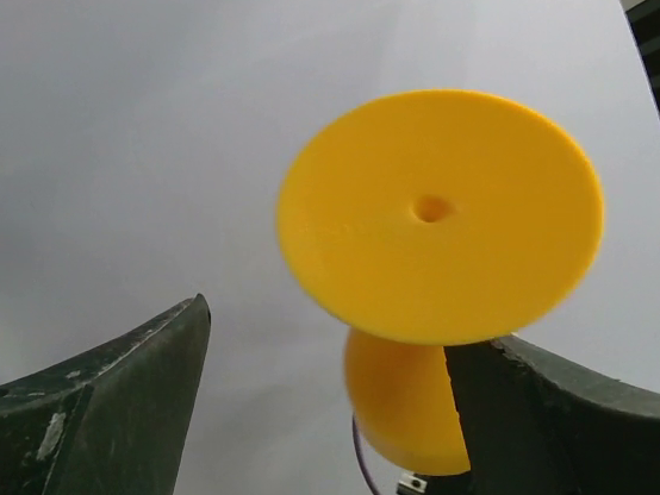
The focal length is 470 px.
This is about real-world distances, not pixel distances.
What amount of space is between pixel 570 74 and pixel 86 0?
2.061ft

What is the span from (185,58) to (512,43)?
16.45 inches

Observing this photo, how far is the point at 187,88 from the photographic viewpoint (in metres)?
0.60

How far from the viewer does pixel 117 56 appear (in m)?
0.60

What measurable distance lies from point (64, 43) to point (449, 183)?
65.8 centimetres

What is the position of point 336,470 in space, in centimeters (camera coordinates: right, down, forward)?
(0.9, 31.6, 65.4)

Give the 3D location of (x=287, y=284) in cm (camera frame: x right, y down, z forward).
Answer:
(-5.6, 5.0, 61.7)

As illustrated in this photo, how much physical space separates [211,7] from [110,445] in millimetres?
619

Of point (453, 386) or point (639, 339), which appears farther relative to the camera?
point (639, 339)

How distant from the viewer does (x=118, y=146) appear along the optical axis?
602mm

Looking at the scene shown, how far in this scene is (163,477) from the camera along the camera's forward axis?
116 millimetres

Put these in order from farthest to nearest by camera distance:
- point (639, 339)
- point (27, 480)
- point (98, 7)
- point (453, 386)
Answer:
point (639, 339) → point (98, 7) → point (453, 386) → point (27, 480)

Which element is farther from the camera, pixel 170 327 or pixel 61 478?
pixel 170 327

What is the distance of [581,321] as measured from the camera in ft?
2.11

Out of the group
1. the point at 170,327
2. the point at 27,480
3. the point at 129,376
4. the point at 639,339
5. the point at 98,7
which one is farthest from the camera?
the point at 639,339

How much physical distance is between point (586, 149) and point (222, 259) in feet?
1.64

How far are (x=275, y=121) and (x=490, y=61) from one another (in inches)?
11.17

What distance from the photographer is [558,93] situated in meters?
0.60

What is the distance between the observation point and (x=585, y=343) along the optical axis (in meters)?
0.65

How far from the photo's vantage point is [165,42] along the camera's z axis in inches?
23.41

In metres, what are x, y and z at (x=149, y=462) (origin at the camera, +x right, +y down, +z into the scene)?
(-0.042, 0.050, 0.106)

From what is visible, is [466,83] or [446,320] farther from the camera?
[466,83]

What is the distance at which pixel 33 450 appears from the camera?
6.6 cm
